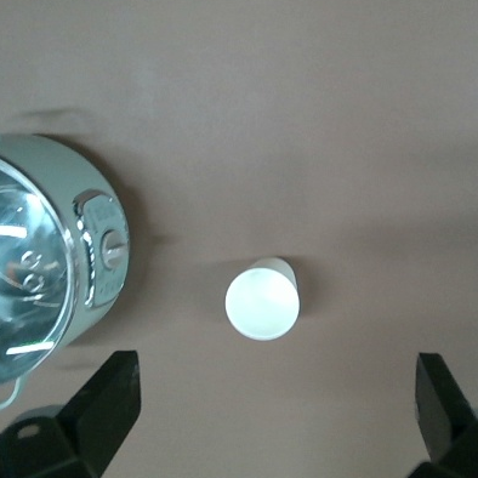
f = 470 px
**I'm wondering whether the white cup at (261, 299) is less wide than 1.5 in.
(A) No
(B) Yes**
(A)

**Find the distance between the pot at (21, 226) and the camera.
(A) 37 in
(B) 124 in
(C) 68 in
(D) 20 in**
(D)

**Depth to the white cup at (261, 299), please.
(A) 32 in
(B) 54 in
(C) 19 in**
(C)

